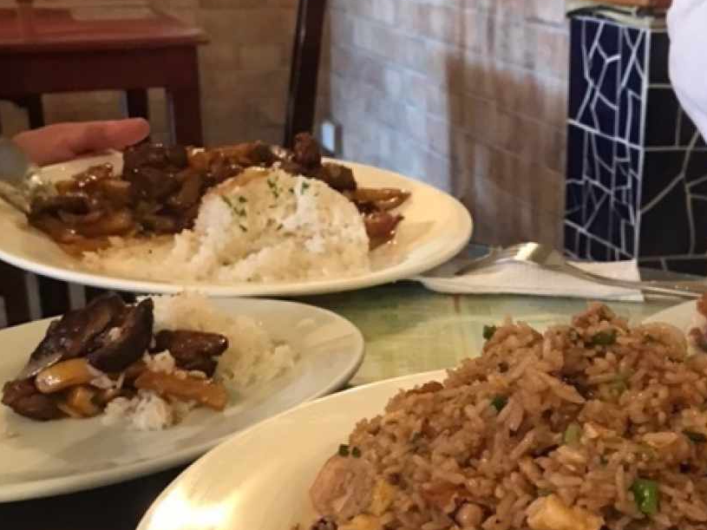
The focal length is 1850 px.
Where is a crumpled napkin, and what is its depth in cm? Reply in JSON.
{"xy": [535, 280], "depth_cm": 110.3}
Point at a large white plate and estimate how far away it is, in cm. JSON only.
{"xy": [388, 264], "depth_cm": 113.2}
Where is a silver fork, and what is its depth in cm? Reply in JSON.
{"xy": [570, 268], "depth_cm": 111.0}
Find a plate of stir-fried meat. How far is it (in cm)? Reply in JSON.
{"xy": [225, 223], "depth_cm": 114.9}
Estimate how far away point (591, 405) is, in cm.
75.1
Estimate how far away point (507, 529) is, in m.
0.737
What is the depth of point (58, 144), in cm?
131.8
